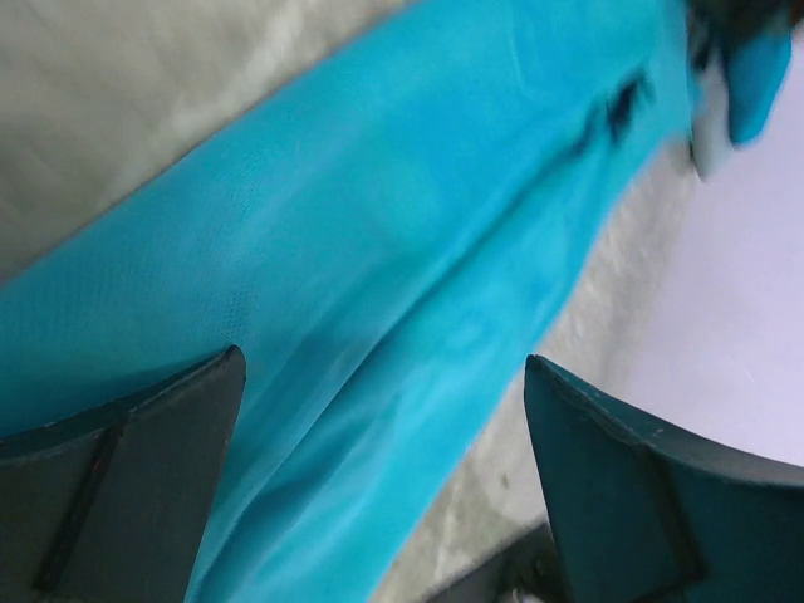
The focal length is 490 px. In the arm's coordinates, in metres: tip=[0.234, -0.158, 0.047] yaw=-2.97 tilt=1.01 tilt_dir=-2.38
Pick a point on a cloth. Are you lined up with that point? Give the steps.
Cloth: pixel (383, 231)
Spot straight below the gripper: (313, 336)
Gap right in the picture ≈ 0.035 m
Gap up in the picture ≈ 0.030 m
Picture right, in the arm's axes = (cos(yaw), sin(yaw)) = (cos(-2.97), sin(-2.97)) = (-0.985, -0.171)
Picture up, in the arm's axes = (-sin(yaw), cos(yaw)) = (0.171, -0.985)
Move = gap right × picture right + gap up × picture up = 0.035 × (-0.985, -0.171) + 0.030 × (0.171, -0.985) = (-0.029, -0.036) m
Goal = tip + move = (0.234, -0.158) + (-0.029, -0.036) = (0.205, -0.194) m
Distance to move = √((-0.029)² + (-0.036)²) = 0.046 m
Lined up (within 0.02 m)? 0.046 ≥ 0.02, so no
